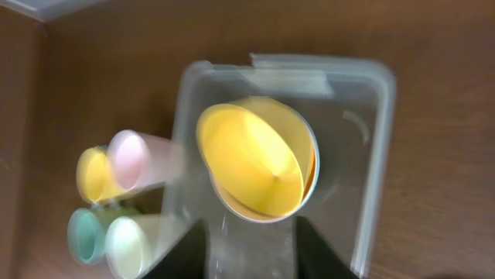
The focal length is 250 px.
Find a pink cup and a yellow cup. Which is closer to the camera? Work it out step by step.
Pink cup: at (147, 157), depth: about 31.0 cm
Yellow cup: at (98, 188), depth: about 38.0 cm
Depths: 31.0 < 38.0
Answer: pink cup
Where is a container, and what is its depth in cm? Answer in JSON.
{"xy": [351, 132], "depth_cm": 26.4}
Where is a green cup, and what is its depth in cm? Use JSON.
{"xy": [90, 222], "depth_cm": 39.1}
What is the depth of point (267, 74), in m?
0.233
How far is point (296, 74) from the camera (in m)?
0.214
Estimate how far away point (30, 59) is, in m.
0.702
